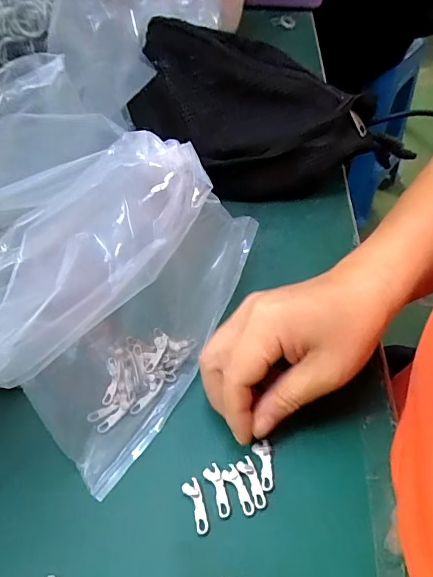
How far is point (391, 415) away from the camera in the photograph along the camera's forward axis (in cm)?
28.5

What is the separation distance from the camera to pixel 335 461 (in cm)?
26.5

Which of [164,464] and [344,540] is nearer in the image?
[344,540]

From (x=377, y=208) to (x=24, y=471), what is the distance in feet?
4.028

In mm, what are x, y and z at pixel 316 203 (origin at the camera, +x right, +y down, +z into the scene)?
(94, -80, 415)

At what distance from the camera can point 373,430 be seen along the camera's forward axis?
27.8 centimetres

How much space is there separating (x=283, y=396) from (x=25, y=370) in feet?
0.459

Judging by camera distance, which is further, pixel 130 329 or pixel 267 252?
pixel 267 252

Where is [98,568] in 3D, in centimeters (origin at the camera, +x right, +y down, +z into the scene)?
(-6.2, 14.7, 23.3)

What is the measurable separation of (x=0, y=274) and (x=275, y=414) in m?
0.179

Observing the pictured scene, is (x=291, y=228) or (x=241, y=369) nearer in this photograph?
(x=241, y=369)

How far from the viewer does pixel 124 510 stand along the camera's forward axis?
0.251m

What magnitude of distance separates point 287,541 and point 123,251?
180 millimetres

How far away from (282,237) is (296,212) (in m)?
0.034

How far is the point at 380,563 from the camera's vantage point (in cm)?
23.2

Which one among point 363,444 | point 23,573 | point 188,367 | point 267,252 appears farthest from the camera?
point 267,252

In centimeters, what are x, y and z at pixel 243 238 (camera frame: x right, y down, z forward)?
(2.0, -3.8, 33.7)

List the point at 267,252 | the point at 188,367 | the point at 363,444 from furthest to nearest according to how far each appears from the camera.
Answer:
the point at 267,252 > the point at 188,367 > the point at 363,444

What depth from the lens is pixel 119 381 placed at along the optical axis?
0.974 feet

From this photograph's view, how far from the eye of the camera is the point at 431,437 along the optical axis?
0.205m

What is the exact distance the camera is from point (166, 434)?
0.277 meters

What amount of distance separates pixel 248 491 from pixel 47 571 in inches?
4.44

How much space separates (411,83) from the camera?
1051 millimetres
